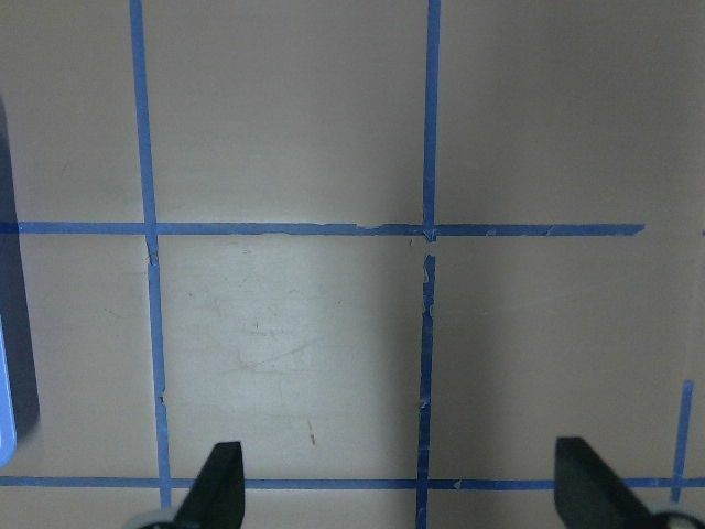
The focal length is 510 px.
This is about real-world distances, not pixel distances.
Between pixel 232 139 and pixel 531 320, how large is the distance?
30.3 centimetres

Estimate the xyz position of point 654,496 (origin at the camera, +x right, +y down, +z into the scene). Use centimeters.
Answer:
(28.5, 21.9, 48.5)

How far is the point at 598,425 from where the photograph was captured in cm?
47.3

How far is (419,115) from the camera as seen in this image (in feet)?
1.40

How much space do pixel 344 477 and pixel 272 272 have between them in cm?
20.5

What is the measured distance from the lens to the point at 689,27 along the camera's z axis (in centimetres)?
41.5

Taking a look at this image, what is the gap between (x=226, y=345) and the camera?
1.503 ft

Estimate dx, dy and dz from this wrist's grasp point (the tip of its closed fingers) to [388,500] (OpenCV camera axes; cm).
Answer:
(1.9, 16.5, 32.4)

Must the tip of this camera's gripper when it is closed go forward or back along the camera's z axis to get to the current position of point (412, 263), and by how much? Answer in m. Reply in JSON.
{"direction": "forward", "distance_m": 0.286}

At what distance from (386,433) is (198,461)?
0.18 meters

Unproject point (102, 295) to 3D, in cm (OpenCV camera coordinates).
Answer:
(-22.2, 2.6, 45.0)

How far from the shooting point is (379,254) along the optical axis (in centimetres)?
44.5

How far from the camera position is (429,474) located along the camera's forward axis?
1.575 ft

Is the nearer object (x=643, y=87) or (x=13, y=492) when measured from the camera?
(x=643, y=87)

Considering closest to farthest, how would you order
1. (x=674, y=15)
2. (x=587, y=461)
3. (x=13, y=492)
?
(x=587, y=461) → (x=674, y=15) → (x=13, y=492)

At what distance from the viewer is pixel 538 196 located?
43.7 centimetres

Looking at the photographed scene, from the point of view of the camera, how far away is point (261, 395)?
0.47 meters

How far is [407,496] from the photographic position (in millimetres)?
484

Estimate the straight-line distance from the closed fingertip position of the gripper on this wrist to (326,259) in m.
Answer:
0.29

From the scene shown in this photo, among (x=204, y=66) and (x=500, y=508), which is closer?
(x=204, y=66)

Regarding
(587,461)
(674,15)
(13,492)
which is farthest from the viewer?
(13,492)

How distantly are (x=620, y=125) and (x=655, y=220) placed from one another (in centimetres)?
8.9

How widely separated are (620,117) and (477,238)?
0.15 m

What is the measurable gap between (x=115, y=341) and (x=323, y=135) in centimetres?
26.0

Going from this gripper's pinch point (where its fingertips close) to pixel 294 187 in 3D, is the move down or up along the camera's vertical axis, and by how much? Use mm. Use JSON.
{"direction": "up", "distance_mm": 124}

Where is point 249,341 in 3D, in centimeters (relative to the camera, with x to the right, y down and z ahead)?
(-9.5, 6.7, 45.7)
